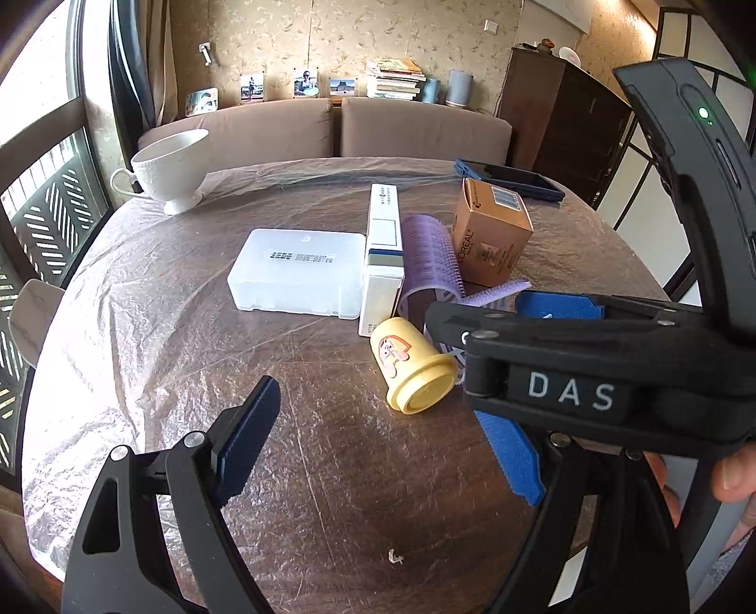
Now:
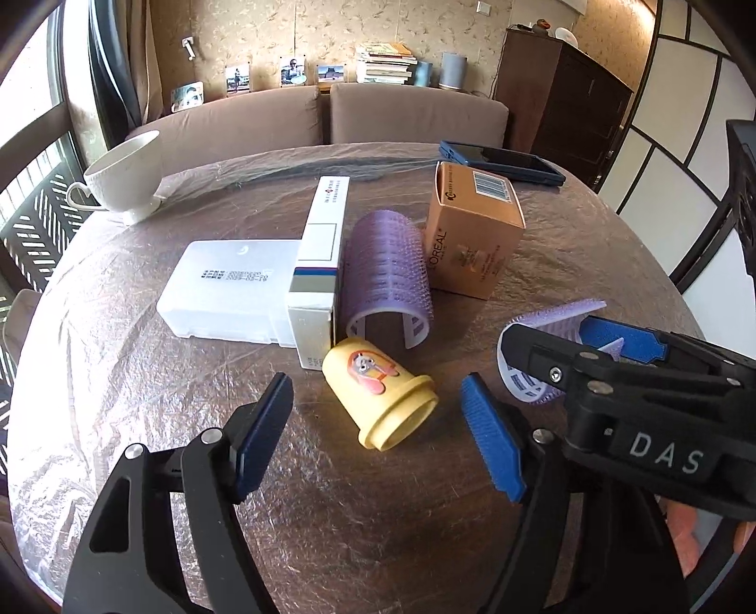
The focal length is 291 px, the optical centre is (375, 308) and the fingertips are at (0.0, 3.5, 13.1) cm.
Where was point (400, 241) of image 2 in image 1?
[438, 239]
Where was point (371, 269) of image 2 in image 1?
[416, 259]
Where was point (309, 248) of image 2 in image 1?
[377, 236]
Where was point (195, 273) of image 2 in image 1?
[264, 254]
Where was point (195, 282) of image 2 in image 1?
[265, 260]
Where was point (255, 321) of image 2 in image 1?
[323, 294]
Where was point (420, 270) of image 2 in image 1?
[454, 261]
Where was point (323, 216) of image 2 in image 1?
[382, 214]
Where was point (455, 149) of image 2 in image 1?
[469, 167]
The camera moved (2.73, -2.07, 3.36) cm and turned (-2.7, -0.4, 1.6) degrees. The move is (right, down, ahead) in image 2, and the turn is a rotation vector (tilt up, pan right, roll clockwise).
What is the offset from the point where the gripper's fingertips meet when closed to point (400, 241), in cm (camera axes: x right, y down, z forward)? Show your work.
Same point in image 1: (438, 239)
Lens distortion: small
Without the rotation = (438, 239) rotated by (2.7, 0.4, -1.6) degrees = (439, 222)
Parallax in x = 439 - 400 = 39 px
Pixels from centre = 439 - 375 = 64 px
Depth = (focal length * move right - pixels from centre * move ahead) / parallax = (291 * 2.73 - 64 * 3.36) / 39 = (794.43 - 215.04) / 39 = 579.39 / 39 = 14.9 cm
Right of the camera = (x - centre x) * depth / focal length = (400 - 375) * 14.9 / 291 = 1.3 cm
Down from the camera = (y - centre y) * depth / focal length = (241 - 308) * 14.9 / 291 = -3.4 cm
From the fingertips = (right, down, depth) - fingertips = (1.3, -3.4, 14.9) - (0.0, 3.5, 13.1) = (1.3, -6.9, 1.8) cm
Would the fingertips close on that exact spot? no
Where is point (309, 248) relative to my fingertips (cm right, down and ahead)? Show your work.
Same point in image 1: (377, 236)
Lens distortion: small
Without the rotation = (377, 236) rotated by (2.7, 0.4, -1.6) degrees = (377, 221)
Parallax in x = 377 - 309 = 68 px
Pixels from centre = 377 - 375 = 2 px
Depth = (focal length * move right - pixels from centre * move ahead) / parallax = (291 * 2.73 - 2 * 3.36) / 68 = (794.43 - 6.72) / 68 = 787.71 / 68 = 11.6 cm
Right of the camera = (x - centre x) * depth / focal length = (309 - 375) * 11.6 / 291 = -2.6 cm
Down from the camera = (y - centre y) * depth / focal length = (248 - 308) * 11.6 / 291 = -2.4 cm
From the fingertips = (right, down, depth) - fingertips = (-2.6, -2.4, 11.6) - (0.0, 3.5, 13.1) = (-2.6, -5.9, -1.5) cm
Would the fingertips close on that exact spot? no
